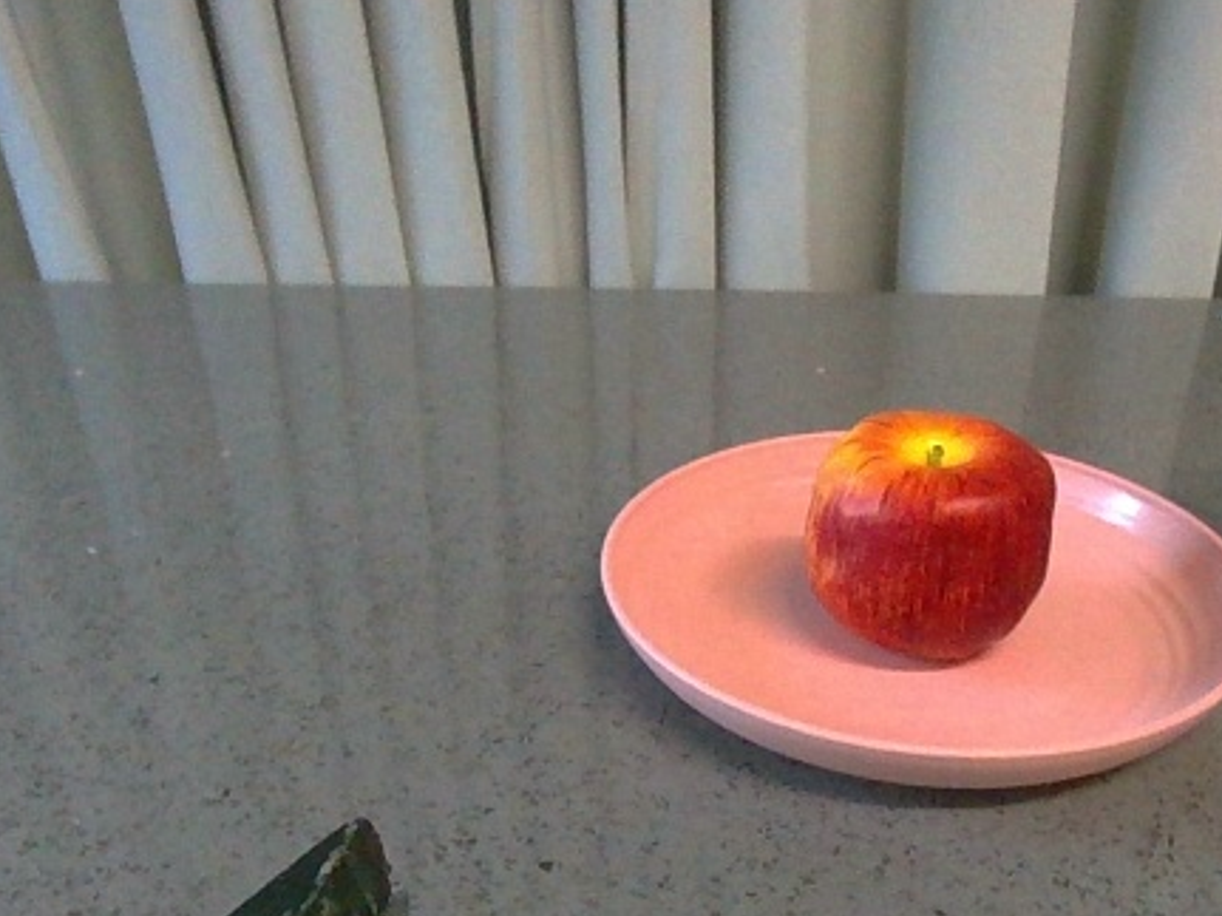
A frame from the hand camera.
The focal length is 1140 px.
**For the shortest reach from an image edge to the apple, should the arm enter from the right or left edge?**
right

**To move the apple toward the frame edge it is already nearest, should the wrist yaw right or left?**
left

